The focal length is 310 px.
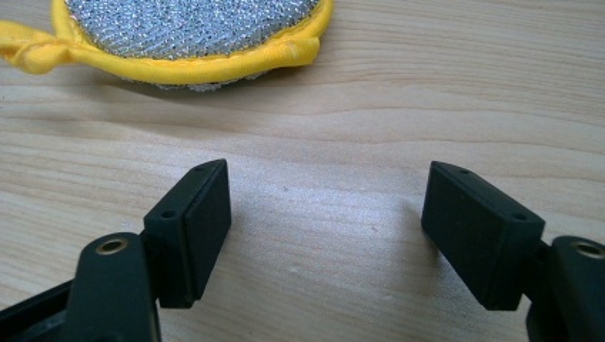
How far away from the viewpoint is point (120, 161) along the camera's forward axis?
116mm

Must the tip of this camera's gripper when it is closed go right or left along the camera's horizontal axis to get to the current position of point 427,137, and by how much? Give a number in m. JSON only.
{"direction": "right", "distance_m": 0.041}

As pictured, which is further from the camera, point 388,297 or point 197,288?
point 388,297

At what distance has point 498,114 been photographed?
0.420 feet

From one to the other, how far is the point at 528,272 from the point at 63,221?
134mm

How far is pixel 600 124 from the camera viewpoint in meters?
0.126

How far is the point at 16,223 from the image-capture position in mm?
105

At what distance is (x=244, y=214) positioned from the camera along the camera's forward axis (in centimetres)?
10.6

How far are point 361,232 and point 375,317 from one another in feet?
0.084

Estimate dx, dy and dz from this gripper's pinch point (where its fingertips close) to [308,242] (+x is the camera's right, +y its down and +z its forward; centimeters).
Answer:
(-0.7, 1.7, -1.1)

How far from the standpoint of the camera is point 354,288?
9.5cm

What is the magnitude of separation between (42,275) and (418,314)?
0.383ft

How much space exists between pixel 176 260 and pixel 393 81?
11.4 cm

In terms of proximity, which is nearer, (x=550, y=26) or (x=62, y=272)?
(x=62, y=272)

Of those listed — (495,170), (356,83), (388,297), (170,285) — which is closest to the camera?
(170,285)

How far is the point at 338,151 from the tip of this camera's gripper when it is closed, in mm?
16

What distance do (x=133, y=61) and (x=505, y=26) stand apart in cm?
17.3

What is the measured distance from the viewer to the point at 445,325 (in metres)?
0.090

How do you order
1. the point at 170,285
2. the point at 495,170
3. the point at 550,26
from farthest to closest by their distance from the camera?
the point at 550,26, the point at 495,170, the point at 170,285

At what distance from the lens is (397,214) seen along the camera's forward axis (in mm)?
106

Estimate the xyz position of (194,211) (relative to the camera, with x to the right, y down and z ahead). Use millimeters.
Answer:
(-23, 9, 67)

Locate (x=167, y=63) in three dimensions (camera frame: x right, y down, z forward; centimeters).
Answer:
(-4.8, -3.8, 11.0)

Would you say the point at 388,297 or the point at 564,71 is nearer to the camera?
the point at 388,297

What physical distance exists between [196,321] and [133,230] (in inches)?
1.48

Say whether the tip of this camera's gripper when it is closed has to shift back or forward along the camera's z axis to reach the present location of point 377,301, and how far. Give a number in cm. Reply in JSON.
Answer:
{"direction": "back", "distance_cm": 1.9}

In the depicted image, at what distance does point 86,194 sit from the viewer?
110 mm

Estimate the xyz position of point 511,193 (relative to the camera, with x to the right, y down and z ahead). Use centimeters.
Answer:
(7.5, 0.8, 11.1)
